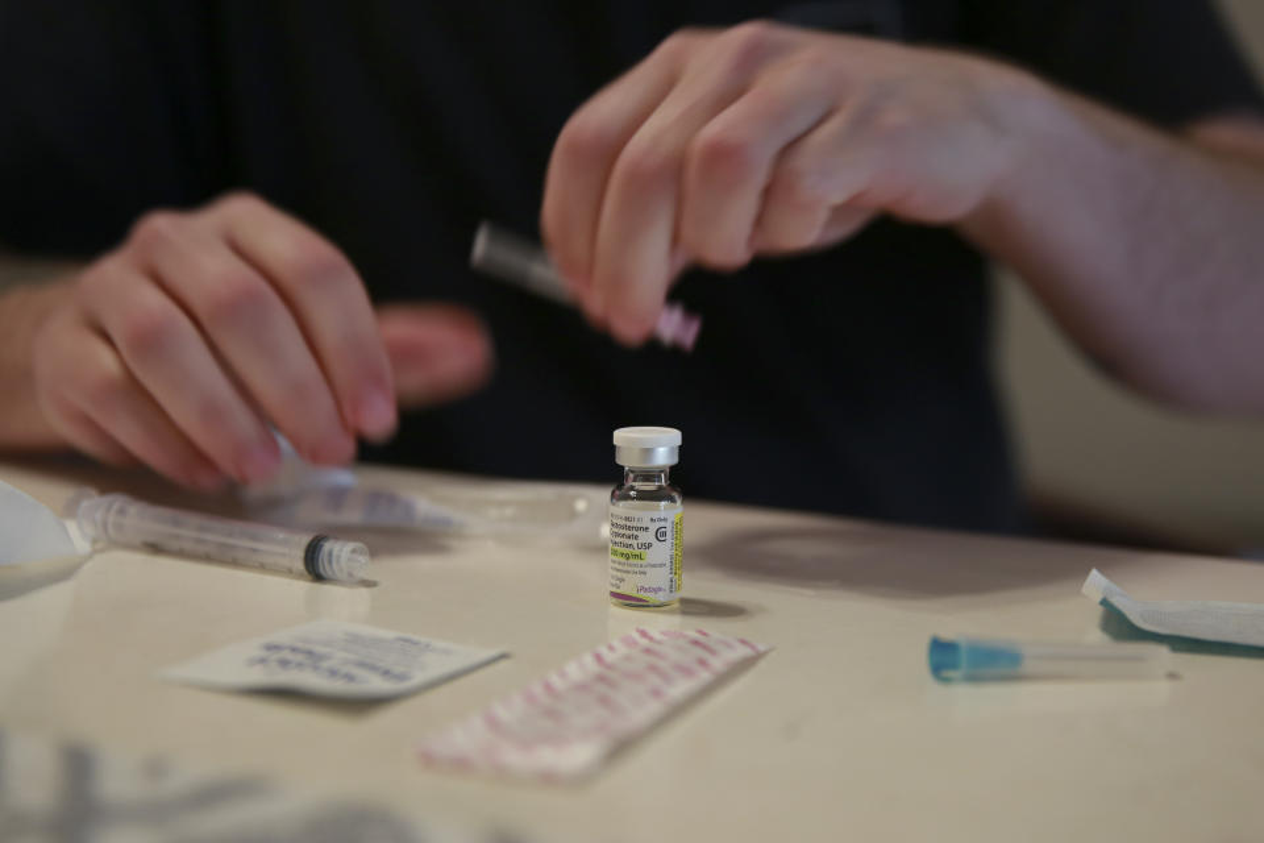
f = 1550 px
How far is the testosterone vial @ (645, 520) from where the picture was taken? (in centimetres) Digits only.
31.9

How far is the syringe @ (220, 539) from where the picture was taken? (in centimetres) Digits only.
35.1

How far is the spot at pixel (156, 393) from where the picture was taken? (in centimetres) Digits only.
37.4

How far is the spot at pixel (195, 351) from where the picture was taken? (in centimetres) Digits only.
37.0

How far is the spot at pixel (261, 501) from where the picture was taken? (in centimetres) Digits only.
41.1

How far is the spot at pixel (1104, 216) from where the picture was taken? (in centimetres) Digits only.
45.5

